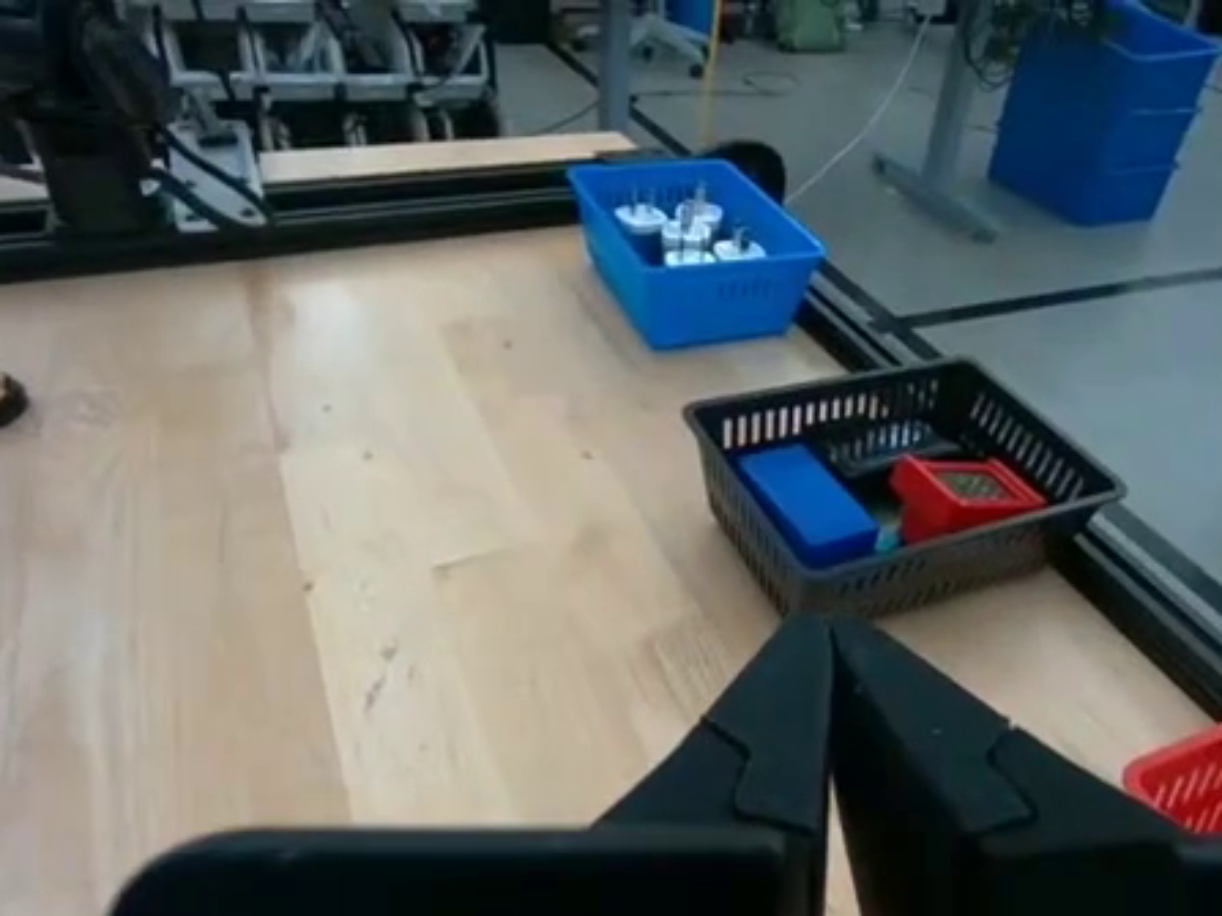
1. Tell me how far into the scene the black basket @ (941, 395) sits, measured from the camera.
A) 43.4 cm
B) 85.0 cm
A
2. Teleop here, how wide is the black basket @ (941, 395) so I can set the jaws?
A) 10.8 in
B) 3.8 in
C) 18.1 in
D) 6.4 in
D
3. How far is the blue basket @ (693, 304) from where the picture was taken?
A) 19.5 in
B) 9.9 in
A
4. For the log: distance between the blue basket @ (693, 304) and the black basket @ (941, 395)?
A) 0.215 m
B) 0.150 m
B
